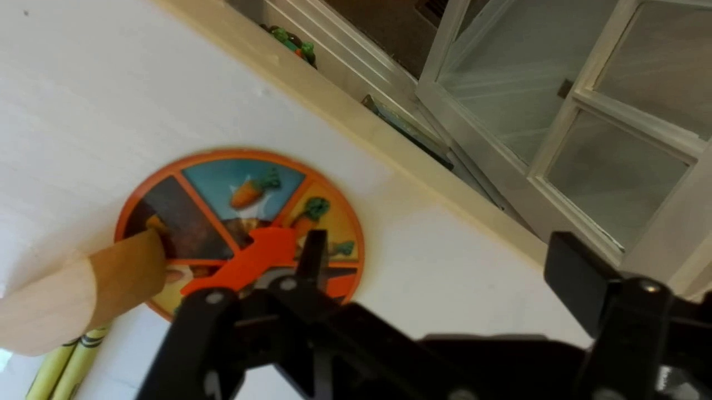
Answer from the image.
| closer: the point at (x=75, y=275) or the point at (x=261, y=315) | The point at (x=261, y=315) |
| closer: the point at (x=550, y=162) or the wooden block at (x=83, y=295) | The wooden block at (x=83, y=295) |
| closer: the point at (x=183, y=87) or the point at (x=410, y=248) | The point at (x=183, y=87) |
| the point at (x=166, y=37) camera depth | 12 cm |
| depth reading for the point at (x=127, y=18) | 12 cm |
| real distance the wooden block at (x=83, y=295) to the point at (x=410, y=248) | 12 cm |
